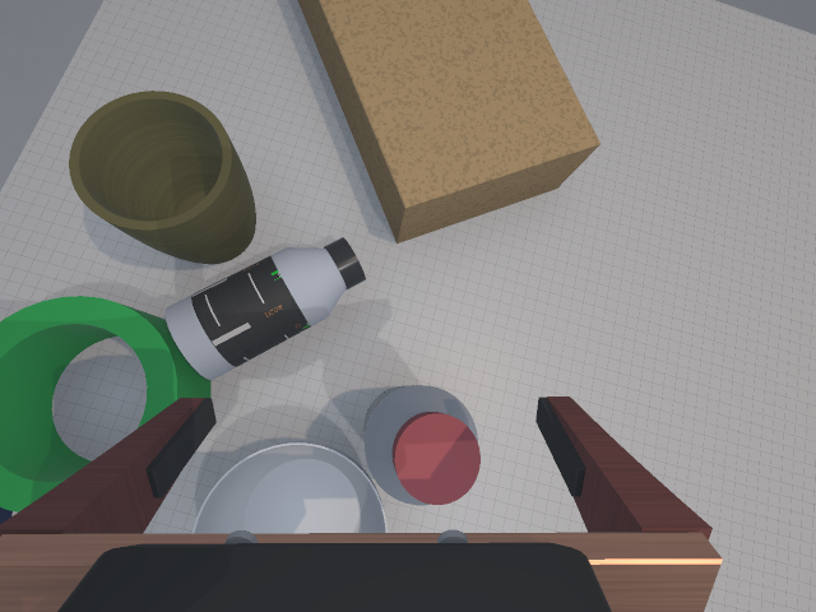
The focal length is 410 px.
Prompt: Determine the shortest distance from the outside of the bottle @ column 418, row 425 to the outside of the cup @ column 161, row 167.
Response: 4.8 in

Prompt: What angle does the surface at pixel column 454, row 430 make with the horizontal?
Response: 0 degrees

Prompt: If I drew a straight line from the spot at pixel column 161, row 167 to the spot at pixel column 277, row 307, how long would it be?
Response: 4.5 in

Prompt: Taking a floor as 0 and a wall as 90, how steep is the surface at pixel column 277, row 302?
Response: 21 degrees

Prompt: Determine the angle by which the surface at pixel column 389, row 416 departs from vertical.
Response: 26 degrees

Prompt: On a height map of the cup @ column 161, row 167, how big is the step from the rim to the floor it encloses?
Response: 3.1 in

